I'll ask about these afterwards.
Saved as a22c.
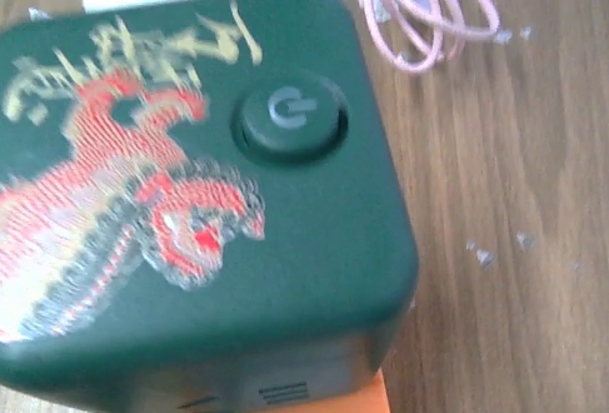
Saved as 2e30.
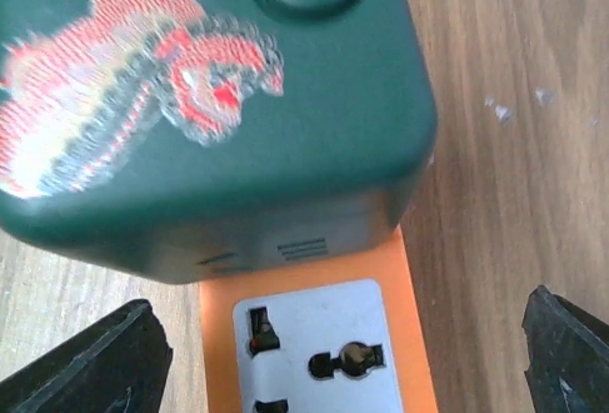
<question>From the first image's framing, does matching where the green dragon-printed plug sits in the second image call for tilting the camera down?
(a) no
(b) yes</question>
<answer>(b)</answer>
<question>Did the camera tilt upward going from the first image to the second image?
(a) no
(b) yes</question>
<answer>(a)</answer>
